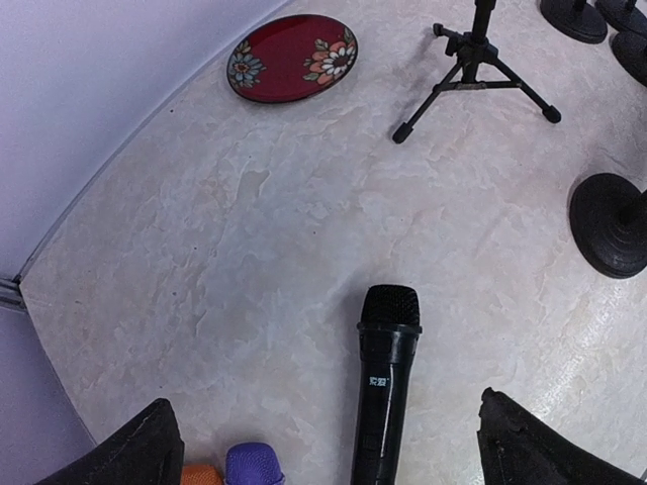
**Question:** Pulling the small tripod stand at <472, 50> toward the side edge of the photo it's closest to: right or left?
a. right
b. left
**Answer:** a

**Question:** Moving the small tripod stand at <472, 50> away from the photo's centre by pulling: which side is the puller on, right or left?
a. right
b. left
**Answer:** a

